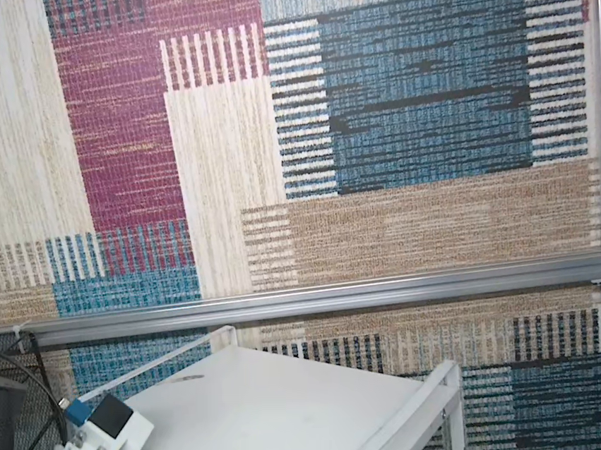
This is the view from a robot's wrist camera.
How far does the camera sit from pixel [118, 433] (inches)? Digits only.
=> 14.2
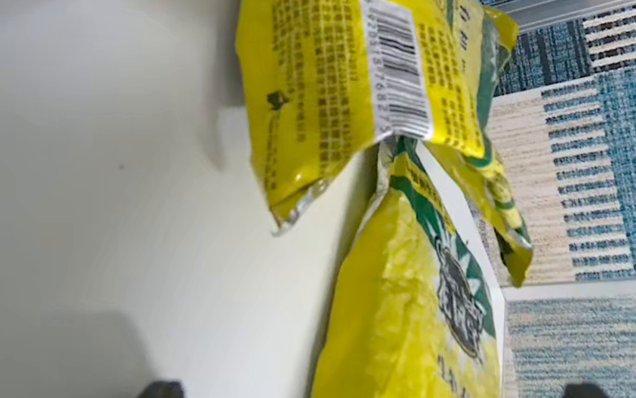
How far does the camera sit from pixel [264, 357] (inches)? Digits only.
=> 5.5
